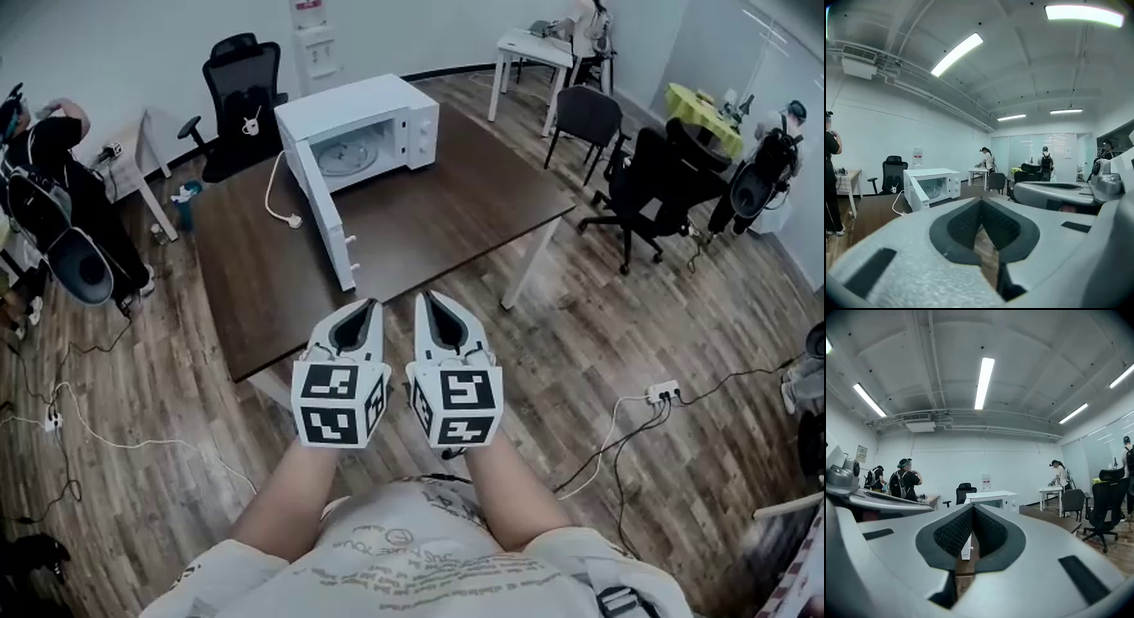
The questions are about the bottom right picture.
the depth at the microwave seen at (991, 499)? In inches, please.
28.9
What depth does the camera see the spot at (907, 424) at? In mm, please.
2122
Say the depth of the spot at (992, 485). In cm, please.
291.2
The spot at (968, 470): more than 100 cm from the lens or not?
Yes
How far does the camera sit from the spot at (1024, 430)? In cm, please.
290.6
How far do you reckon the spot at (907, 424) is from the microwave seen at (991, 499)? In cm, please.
303.6
